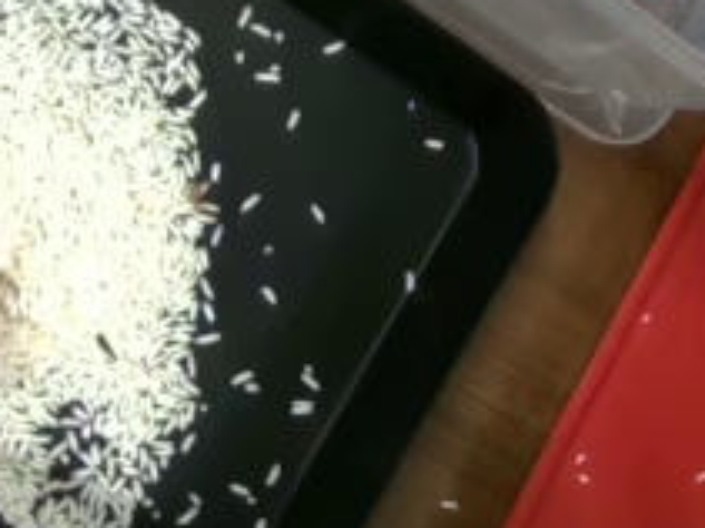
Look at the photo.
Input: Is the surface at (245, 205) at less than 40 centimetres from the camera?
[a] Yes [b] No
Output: [a]
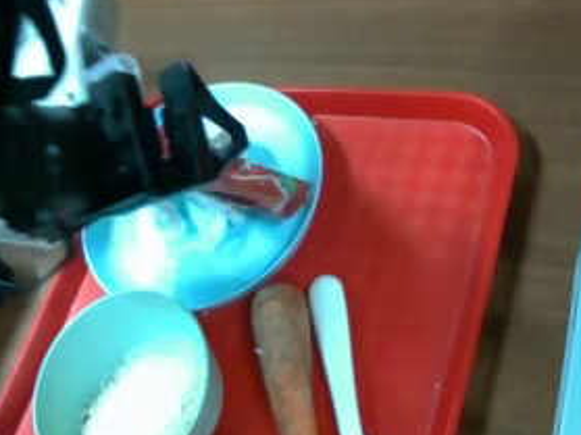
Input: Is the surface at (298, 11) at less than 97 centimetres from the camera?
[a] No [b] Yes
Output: [b]
